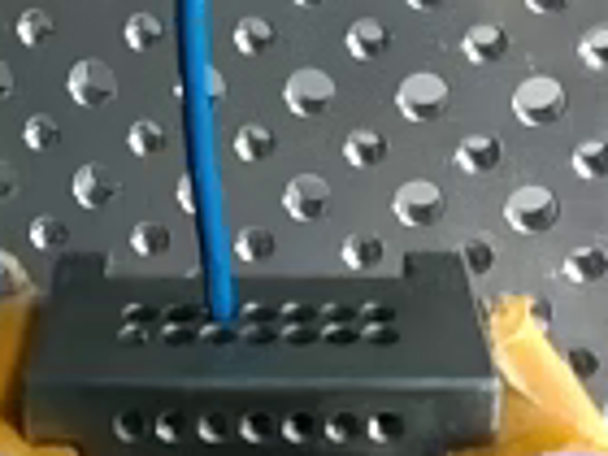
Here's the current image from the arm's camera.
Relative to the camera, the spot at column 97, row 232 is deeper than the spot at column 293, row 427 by 132mm.
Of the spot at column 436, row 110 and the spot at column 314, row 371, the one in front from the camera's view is the spot at column 314, row 371.
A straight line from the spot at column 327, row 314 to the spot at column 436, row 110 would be 115mm long.
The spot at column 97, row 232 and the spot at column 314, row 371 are 139mm apart.
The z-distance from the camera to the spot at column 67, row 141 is 240mm.
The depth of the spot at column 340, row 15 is 226mm.
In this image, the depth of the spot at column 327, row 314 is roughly 123mm.
